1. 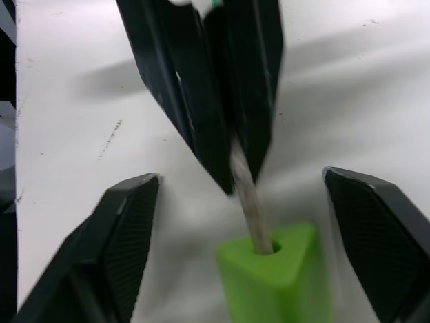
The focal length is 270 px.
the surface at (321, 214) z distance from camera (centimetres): 9.5
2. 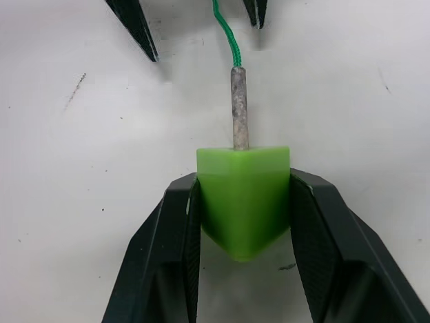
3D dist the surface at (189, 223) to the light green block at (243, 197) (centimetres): 1.7
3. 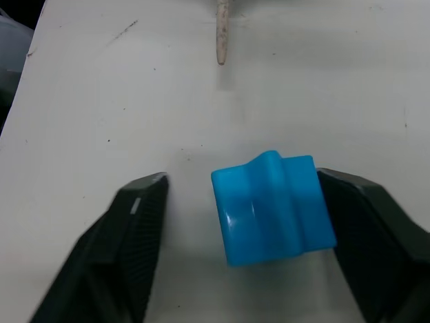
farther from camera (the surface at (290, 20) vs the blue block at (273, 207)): surface at (290, 20)
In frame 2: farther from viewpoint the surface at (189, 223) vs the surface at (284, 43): surface at (284, 43)
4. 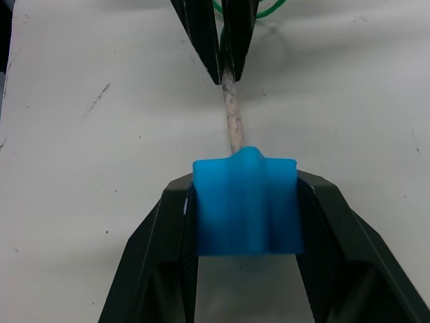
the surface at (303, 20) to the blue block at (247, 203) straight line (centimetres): 9.9
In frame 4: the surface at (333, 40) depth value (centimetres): 12.3
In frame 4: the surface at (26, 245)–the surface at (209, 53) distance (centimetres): 9.6
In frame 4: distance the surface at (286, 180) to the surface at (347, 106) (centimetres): 5.3
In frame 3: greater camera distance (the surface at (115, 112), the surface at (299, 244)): surface at (115, 112)
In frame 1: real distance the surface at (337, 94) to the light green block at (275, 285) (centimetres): 8.1
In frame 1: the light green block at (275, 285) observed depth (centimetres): 6.4
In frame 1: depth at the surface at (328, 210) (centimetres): 9.5
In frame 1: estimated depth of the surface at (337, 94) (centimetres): 10.9
